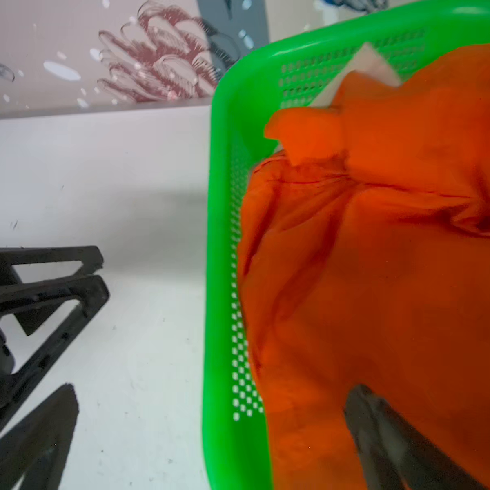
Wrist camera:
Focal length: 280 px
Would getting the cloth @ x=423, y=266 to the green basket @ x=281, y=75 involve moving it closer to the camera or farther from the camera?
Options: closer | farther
farther
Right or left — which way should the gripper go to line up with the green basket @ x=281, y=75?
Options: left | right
right
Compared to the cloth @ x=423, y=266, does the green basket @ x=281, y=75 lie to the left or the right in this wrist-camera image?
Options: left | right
left
